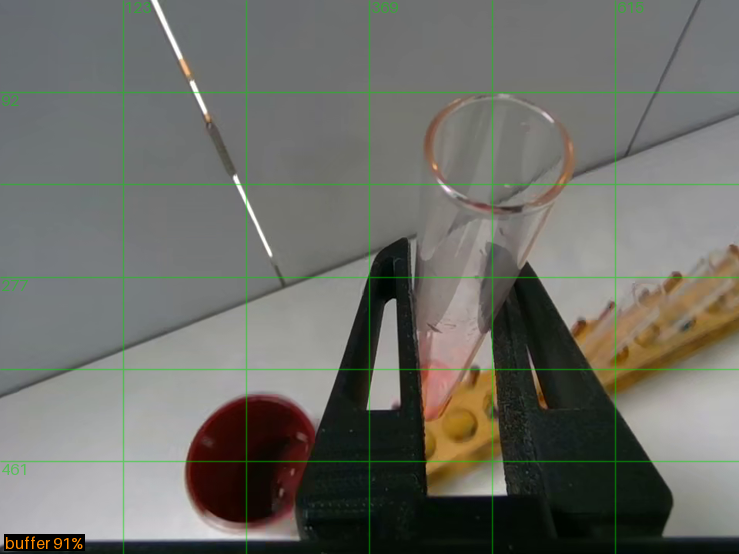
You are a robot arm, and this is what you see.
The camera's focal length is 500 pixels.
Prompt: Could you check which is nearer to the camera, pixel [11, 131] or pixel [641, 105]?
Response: pixel [11, 131]

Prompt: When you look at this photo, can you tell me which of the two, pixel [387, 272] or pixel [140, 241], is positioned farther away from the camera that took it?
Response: pixel [140, 241]

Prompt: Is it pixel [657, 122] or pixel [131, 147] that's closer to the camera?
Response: pixel [131, 147]

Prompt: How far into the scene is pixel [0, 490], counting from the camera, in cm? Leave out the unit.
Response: 41.3

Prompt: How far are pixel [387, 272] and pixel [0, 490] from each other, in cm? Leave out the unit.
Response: 44.7

